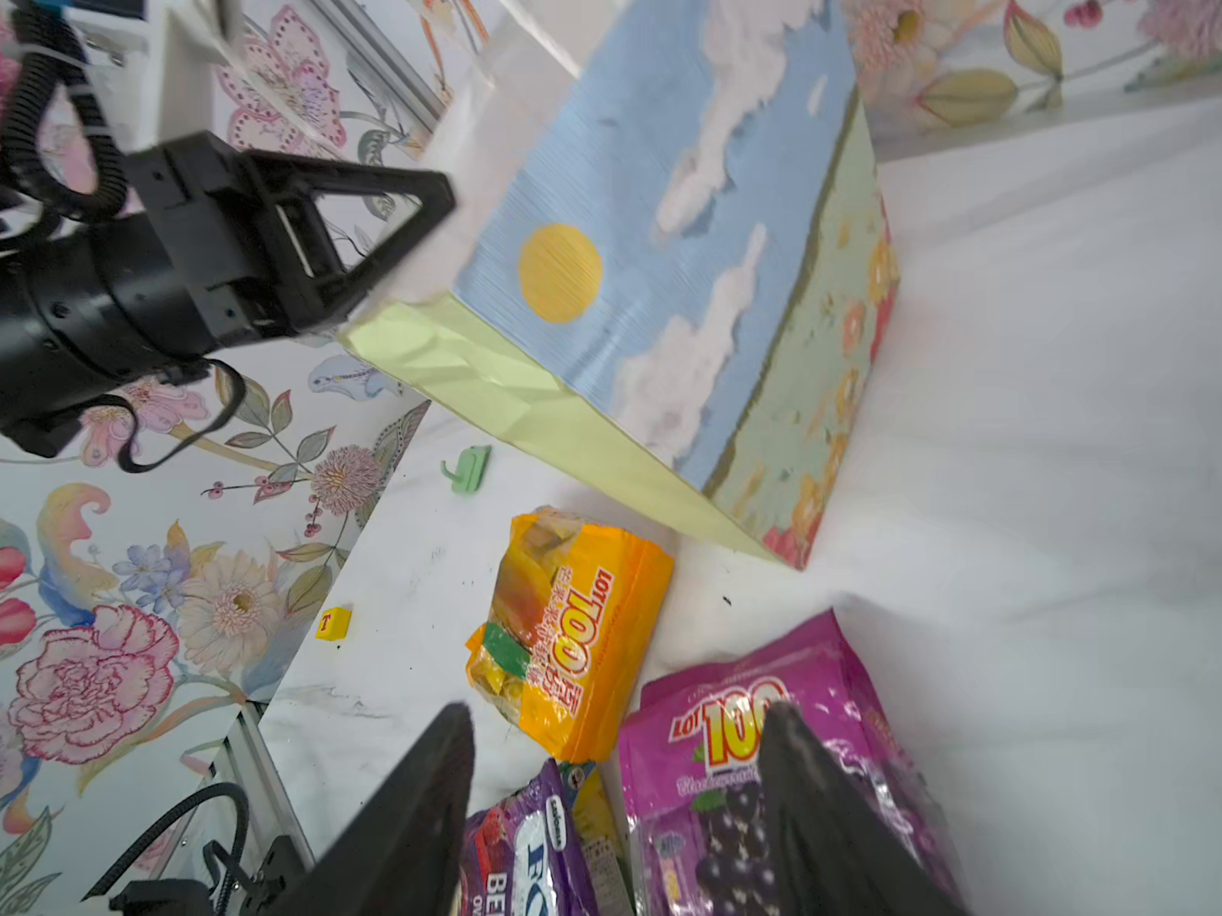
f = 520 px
the yellow cube distance from lens = 58.7 cm.
width across the orange-yellow packet near (561, 641) = 10.6 cm.
closer to camera (the orange-yellow packet near (561, 641) vs the purple-red packet near (689, 740)) = The purple-red packet.
